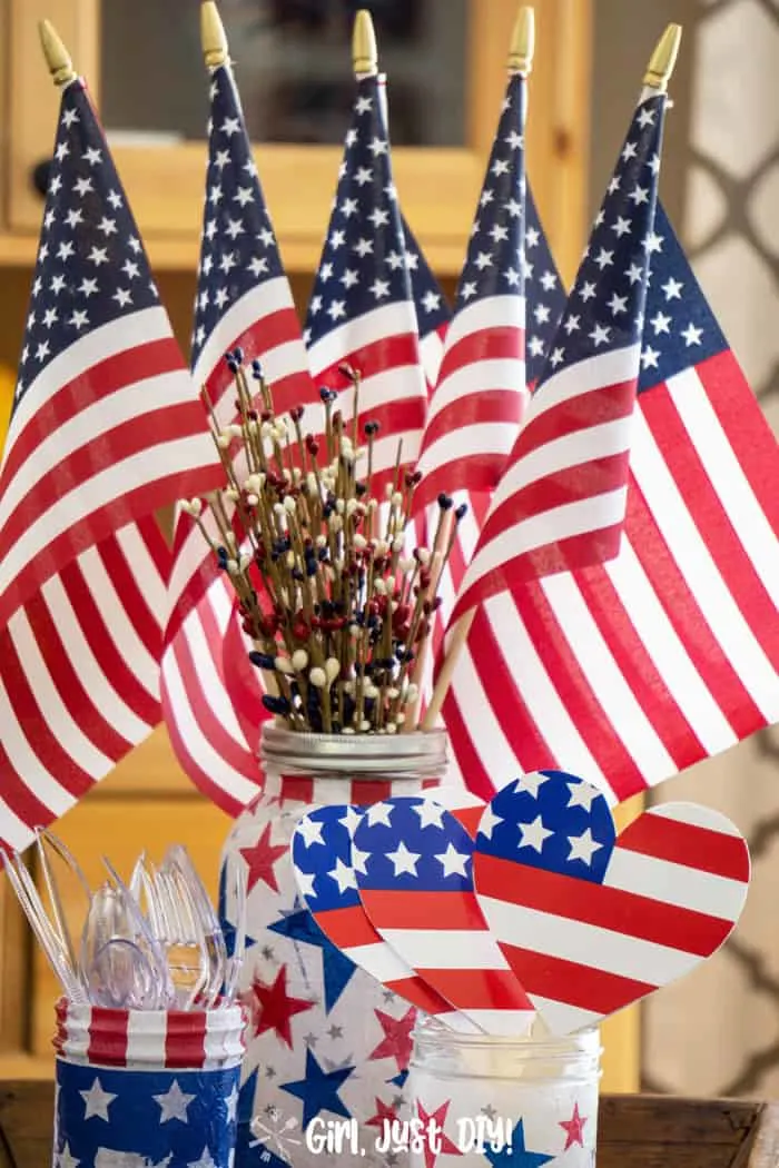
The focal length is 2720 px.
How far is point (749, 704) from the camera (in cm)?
112.3
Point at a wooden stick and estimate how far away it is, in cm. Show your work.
Location: (447, 670)
Edge pixels: (425, 729), (474, 607)
Apparent span = √((474 − 425)² + (729 − 607)²) = 131 px
Physical span ≈ 4.9 cm
Distance from the camera = focal length × physical span ÷ apparent span = 2720 × 4.9 ÷ 131 = 101.7 cm
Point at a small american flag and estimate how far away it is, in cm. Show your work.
Location: (279, 346)
Edge pixels: (204, 790), (227, 71)
Apparent span = √((227 − 204)² + (790 − 71)²) = 719 px
Physical span ≈ 29.7 cm
Distance from the camera = focal length × physical span ÷ apparent span = 2720 × 29.7 ÷ 719 = 112.4 cm
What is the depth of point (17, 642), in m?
1.142
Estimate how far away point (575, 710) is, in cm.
114.5
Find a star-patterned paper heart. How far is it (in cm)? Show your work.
Location: (604, 894)
Edge pixels: (475, 883), (741, 907)
Apparent span = √((741 − 475)² + (907 − 883)²) = 267 px
Physical span ≈ 8.3 cm
Distance from the camera = focal length × physical span ÷ apparent span = 2720 × 8.3 ÷ 267 = 84.6 cm
